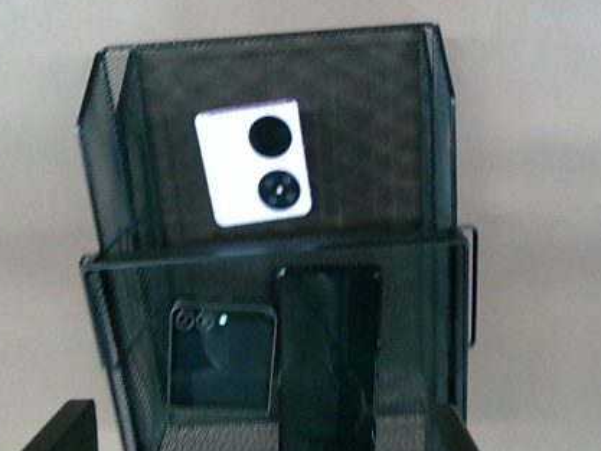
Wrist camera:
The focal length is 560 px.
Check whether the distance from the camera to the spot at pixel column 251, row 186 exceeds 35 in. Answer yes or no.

No.

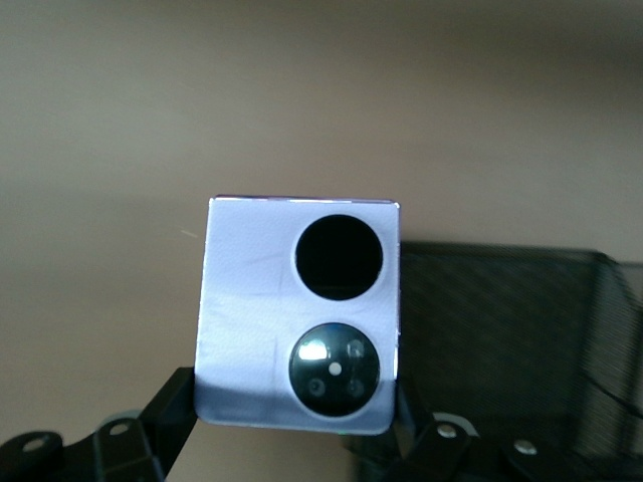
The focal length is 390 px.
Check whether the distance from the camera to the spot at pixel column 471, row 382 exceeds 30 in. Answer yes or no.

No.

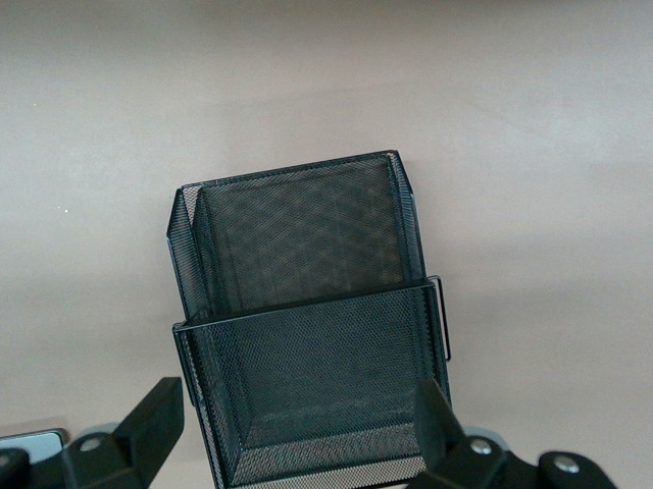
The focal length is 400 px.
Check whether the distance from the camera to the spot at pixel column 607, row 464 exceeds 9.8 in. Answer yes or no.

Yes.

